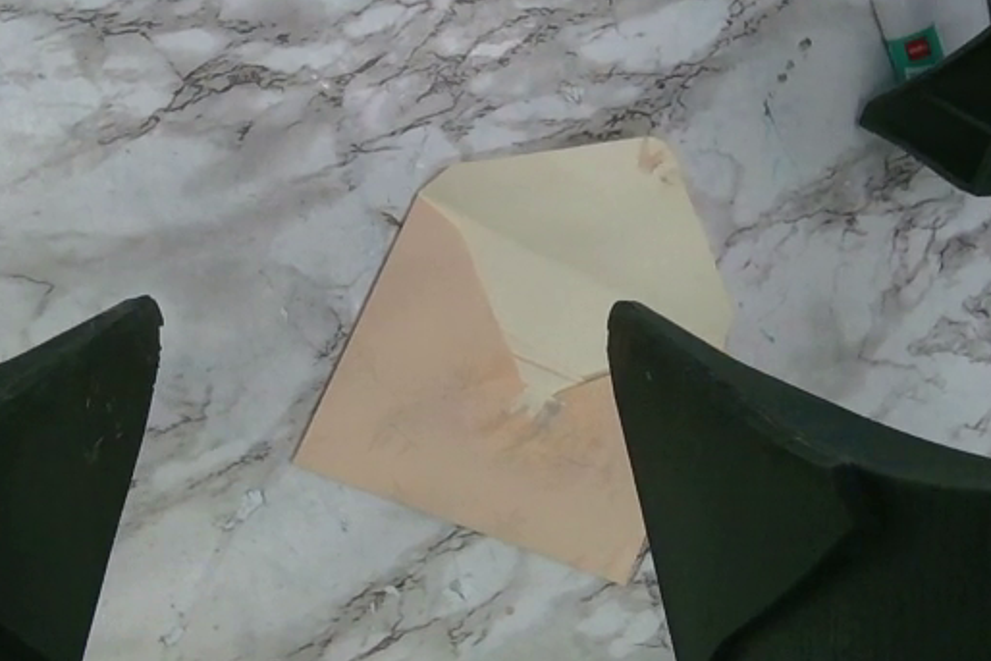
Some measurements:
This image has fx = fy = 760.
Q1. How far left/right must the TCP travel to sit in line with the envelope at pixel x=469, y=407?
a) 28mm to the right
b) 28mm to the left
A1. a

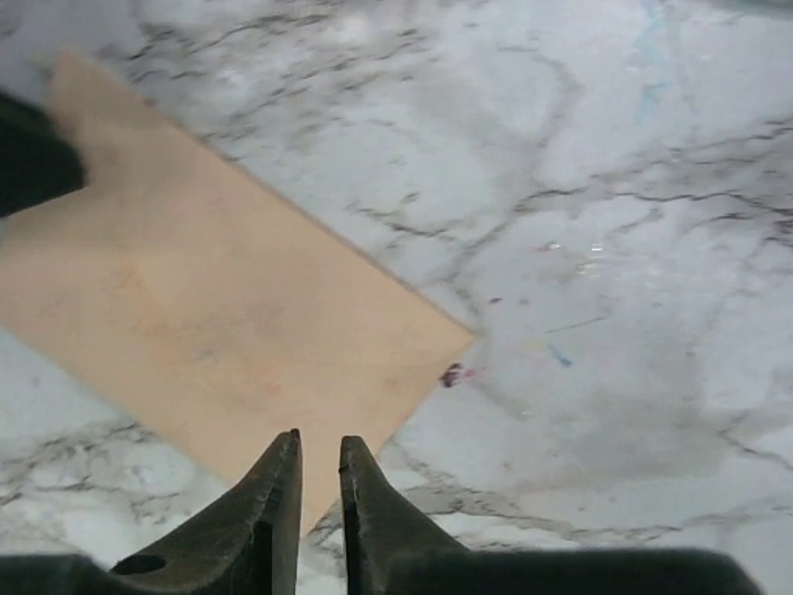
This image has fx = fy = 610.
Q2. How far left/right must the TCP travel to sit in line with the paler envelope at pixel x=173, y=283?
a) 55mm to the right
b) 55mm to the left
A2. b

